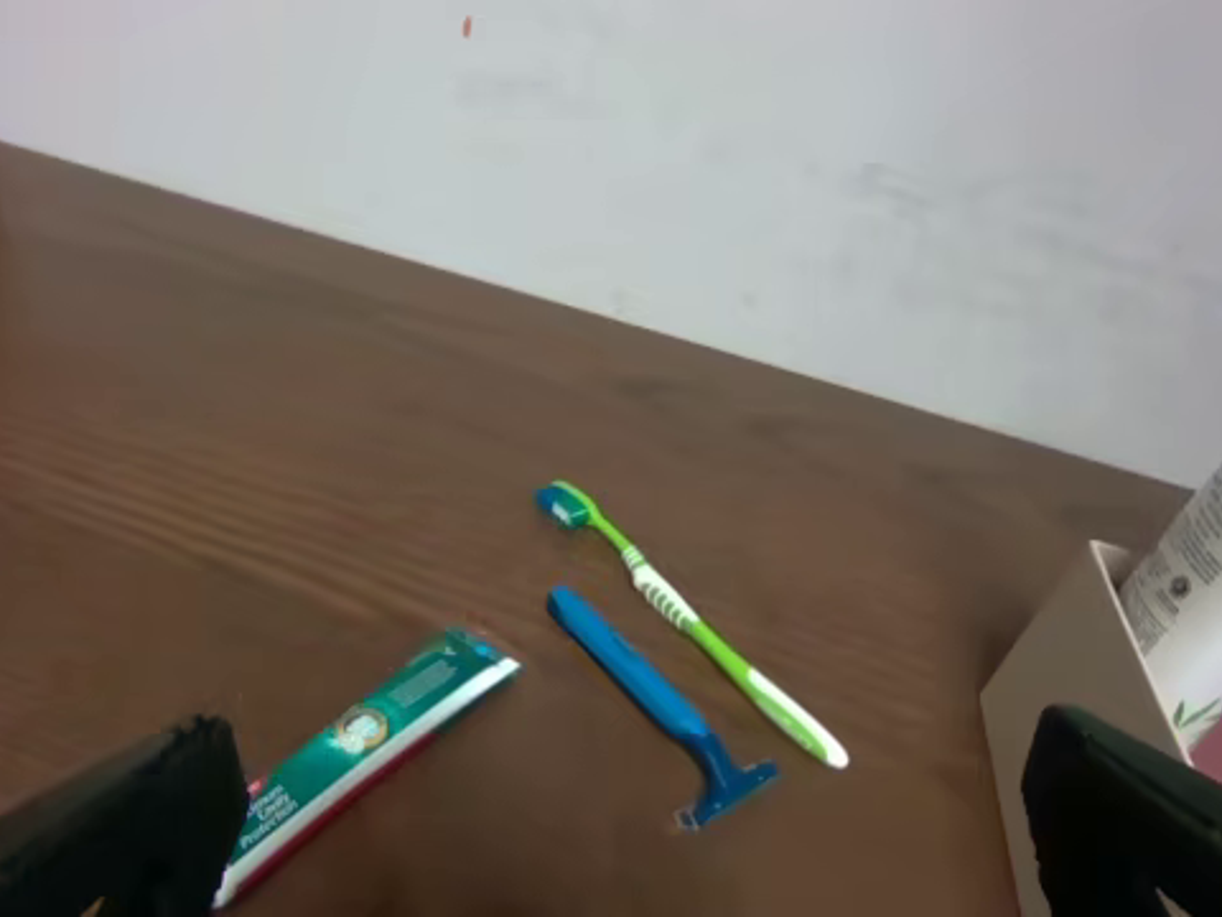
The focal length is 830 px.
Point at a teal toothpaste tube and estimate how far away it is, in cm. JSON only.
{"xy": [459, 671], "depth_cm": 29.6}
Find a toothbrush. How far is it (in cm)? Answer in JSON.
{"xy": [566, 505], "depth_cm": 39.7}
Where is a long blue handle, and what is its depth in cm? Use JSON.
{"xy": [576, 620], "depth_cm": 33.5}
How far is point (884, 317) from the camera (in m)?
0.587
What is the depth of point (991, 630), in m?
0.413
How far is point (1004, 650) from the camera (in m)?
0.402
